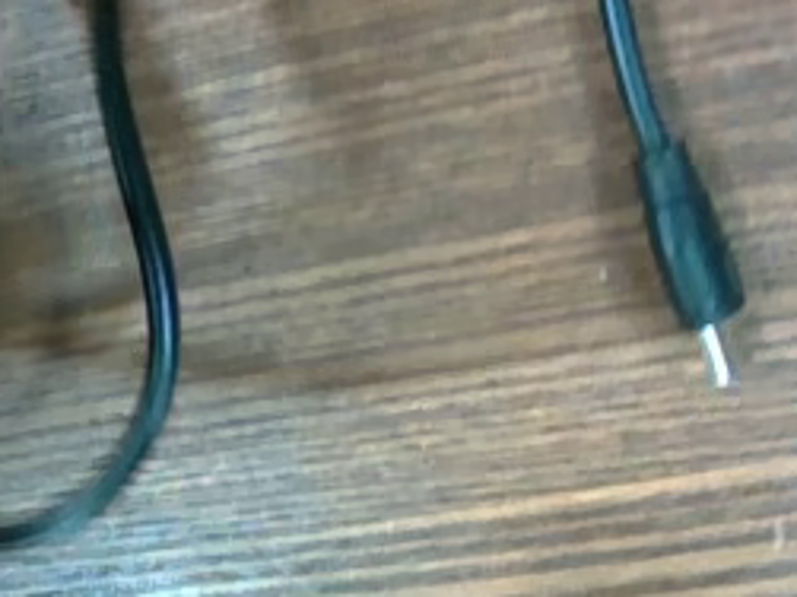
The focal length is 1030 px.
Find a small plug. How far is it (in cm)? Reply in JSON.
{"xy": [687, 239], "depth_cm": 12.2}
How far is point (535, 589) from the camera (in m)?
0.142
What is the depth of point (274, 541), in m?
0.148
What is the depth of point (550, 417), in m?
0.134
